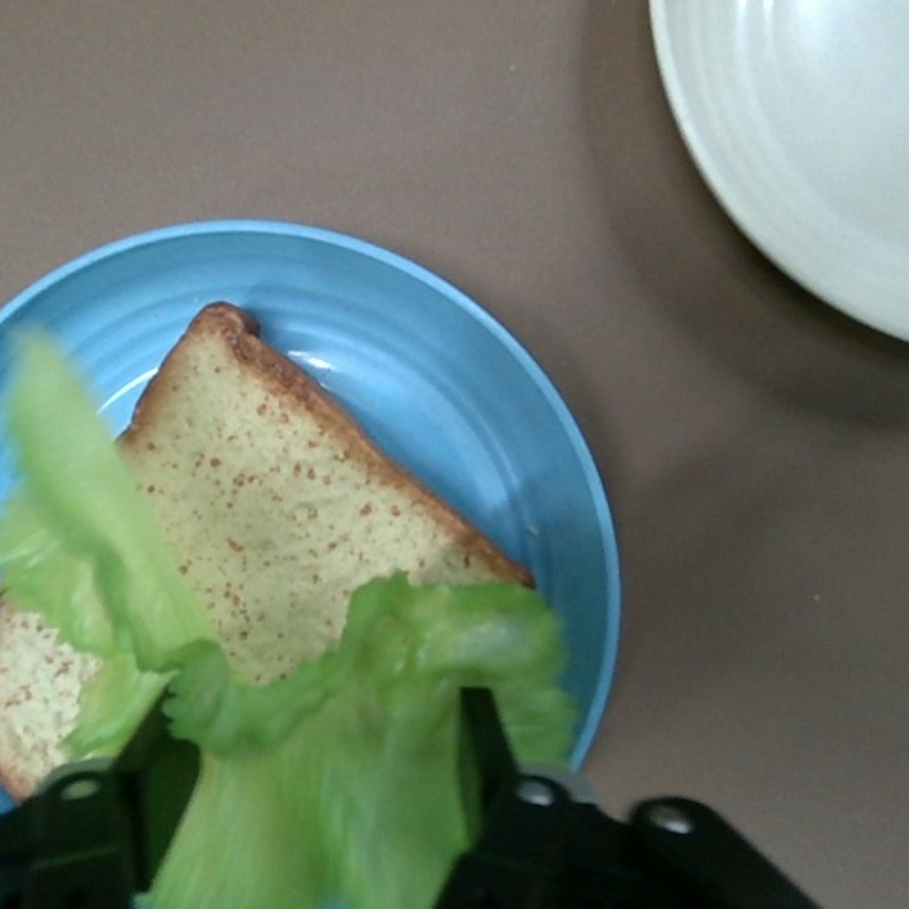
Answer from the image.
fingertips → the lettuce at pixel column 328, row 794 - 2.2cm
